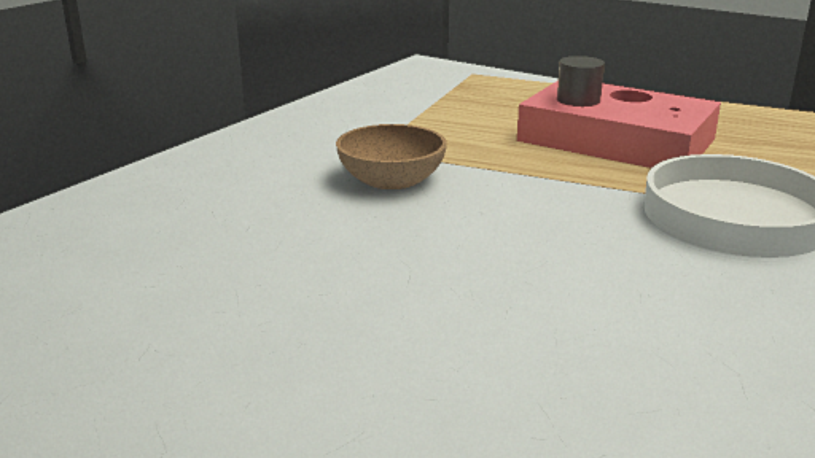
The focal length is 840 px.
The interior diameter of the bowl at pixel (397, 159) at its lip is 8.8 centimetres.
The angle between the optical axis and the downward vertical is 64°.
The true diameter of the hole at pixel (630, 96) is 4.2 centimetres.
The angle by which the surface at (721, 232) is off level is 89°.
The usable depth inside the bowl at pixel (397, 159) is 3.1 centimetres.
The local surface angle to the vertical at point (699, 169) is 1°.
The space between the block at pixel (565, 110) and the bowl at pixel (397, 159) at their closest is 10.5 centimetres.
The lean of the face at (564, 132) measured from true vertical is 0°.
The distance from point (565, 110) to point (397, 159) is 16.8 centimetres.
